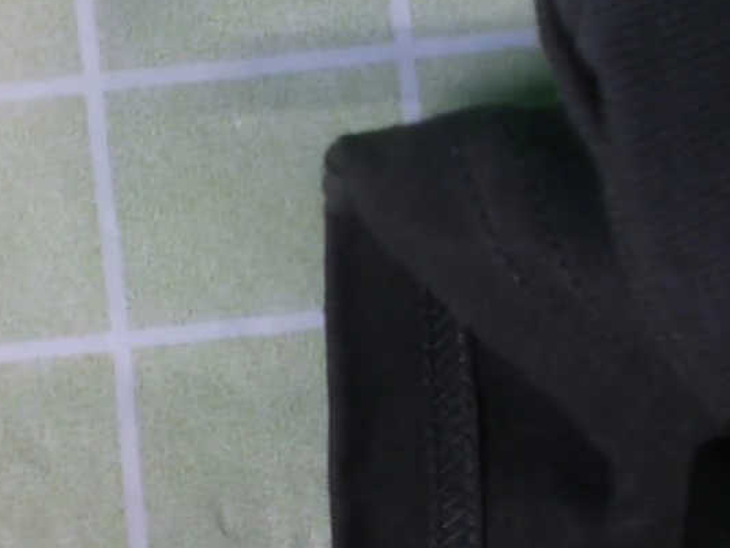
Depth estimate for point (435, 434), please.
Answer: About 0.163m
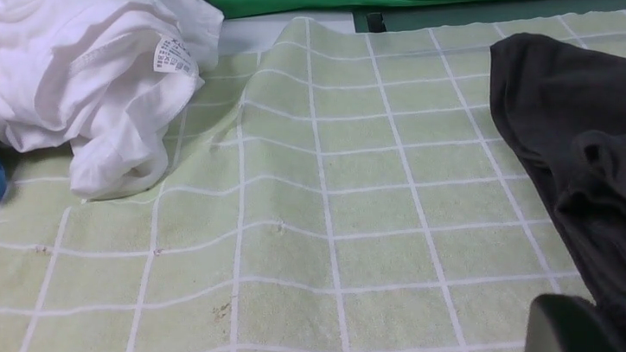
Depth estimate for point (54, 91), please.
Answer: About 0.443m
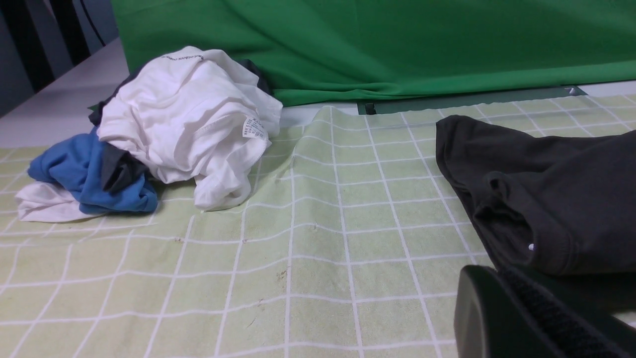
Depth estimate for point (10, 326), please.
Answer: About 0.321m
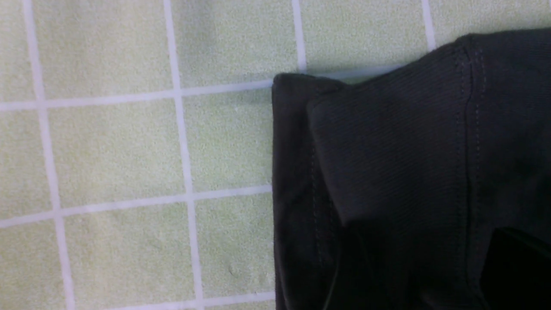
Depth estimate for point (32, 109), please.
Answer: About 0.128m
